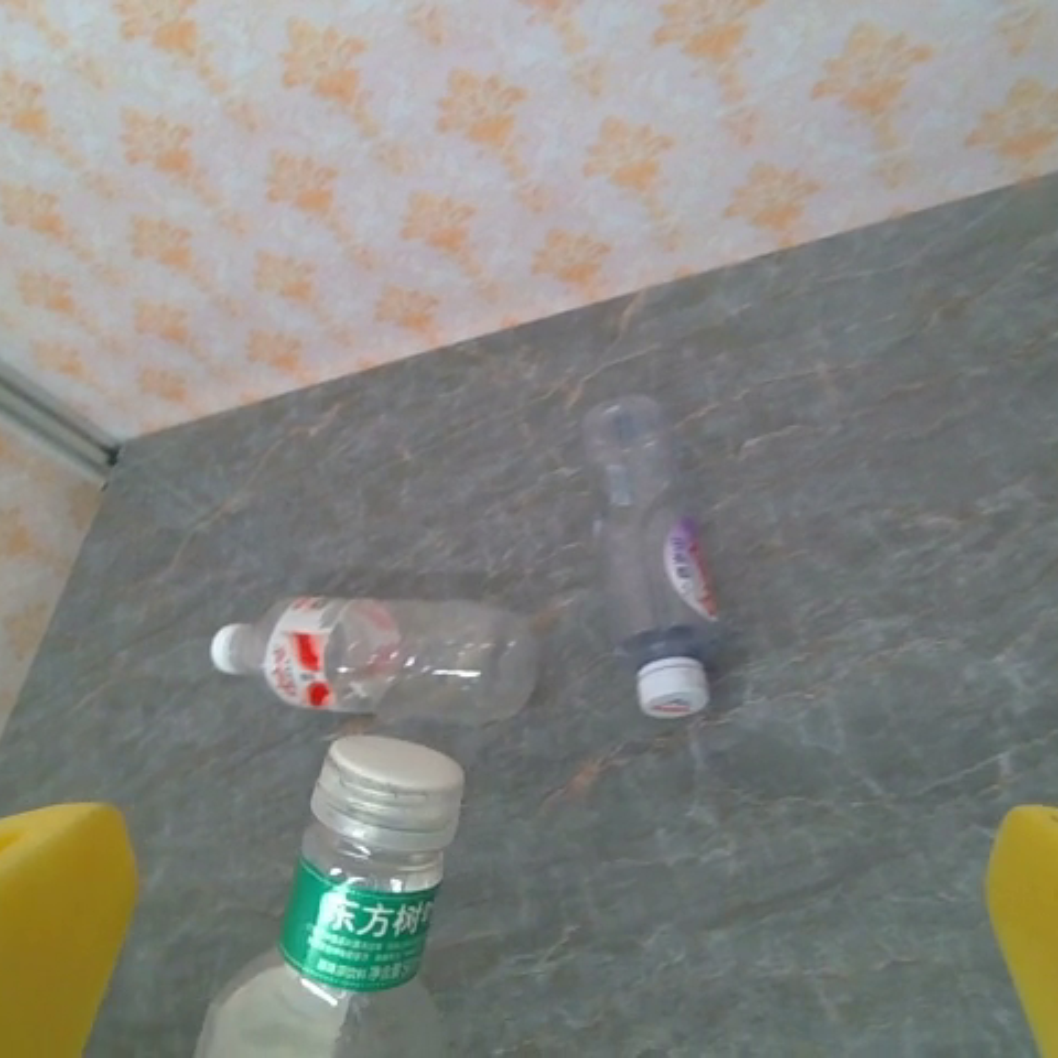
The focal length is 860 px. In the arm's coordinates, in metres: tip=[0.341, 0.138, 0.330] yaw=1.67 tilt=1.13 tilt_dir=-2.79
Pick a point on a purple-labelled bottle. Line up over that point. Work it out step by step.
Purple-labelled bottle: at (651, 552)
Where the gripper would land: (957, 1036)
Error right in the picture ~ -0.085 m
Error up in the picture ~ 0.209 m
Picture right, in the arm's axes = (cos(yaw), sin(yaw)) = (cos(1.67), sin(1.67)) = (-0.099, 0.995)
Picture up, in the arm's axes = (-sin(yaw), cos(yaw)) = (-0.995, -0.099)
Move = error right * picture right + error up * picture up = -0.085 * (-0.099, 0.995) + 0.209 * (-0.995, -0.099) = (-0.200, -0.105) m
Goal = tip + move = (0.341, 0.138) + (-0.200, -0.105) = (0.141, 0.033) m
Distance to move = sqrt((-0.200)**2 + (-0.105)**2) = 0.226 m
Lined up already (within 0.02 m)? 0.226 >= 0.02, so no
